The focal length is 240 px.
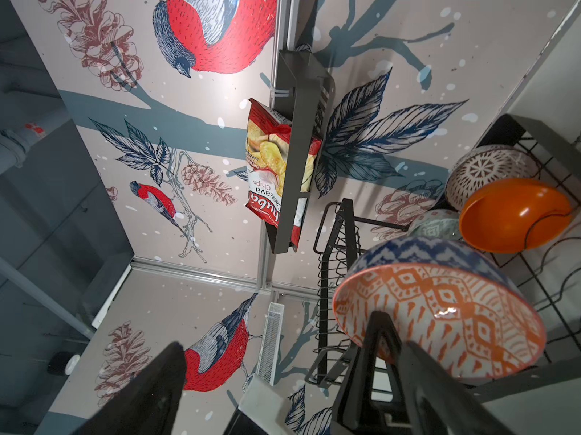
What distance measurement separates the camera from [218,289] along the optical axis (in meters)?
1.000

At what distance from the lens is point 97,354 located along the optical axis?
2.644 feet

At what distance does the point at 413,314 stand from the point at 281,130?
0.352 meters

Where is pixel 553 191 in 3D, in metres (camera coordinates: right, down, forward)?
(0.306, -0.029, 0.281)

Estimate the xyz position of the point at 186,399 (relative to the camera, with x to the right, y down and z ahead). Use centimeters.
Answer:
(-32.4, 53.0, 76.8)

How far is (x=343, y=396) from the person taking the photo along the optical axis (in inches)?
7.49

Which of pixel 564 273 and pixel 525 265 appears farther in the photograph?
pixel 525 265

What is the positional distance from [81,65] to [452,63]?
752 mm

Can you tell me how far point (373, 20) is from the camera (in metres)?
0.410

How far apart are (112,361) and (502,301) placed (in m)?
1.034

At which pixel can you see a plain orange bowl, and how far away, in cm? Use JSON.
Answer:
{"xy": [511, 215], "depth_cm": 33.4}

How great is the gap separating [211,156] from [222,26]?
0.933 ft

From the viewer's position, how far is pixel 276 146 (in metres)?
0.453

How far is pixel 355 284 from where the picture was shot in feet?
0.644

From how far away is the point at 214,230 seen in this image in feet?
2.788

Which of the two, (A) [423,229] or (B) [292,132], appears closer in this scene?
(B) [292,132]

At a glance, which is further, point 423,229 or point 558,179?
point 423,229

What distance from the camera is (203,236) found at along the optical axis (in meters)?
0.880
